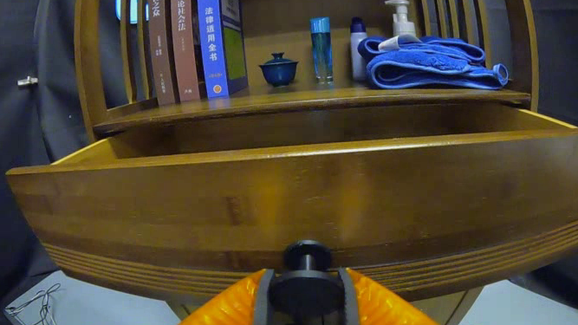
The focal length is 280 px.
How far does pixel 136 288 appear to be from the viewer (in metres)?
0.175

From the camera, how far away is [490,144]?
126mm

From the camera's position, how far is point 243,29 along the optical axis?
0.555m

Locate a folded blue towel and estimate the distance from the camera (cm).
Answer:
(432,66), 28.4 cm

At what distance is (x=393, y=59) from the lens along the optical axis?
0.299m

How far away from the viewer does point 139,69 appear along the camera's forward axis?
16.48 inches

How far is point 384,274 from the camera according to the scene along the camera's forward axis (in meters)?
0.157

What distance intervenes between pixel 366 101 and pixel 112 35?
3.466 ft

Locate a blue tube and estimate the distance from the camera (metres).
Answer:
(321, 49), 0.476 metres

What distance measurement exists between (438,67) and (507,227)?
0.227 meters

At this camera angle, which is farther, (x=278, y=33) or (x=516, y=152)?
(x=278, y=33)

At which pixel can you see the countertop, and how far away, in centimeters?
(302,99), 27.7 centimeters

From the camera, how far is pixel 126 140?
33.1 centimetres

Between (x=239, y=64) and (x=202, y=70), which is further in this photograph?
(x=239, y=64)

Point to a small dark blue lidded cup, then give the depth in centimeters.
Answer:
[279,68], 47.9 centimeters

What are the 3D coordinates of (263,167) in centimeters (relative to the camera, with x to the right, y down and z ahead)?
(-1.3, 0.3, 14.2)

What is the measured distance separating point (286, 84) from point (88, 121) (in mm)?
346

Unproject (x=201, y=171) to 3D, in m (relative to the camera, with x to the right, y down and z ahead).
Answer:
(-0.047, 0.005, 0.146)

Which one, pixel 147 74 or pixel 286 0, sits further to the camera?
pixel 286 0

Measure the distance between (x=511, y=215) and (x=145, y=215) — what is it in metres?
0.237

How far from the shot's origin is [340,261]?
0.159m
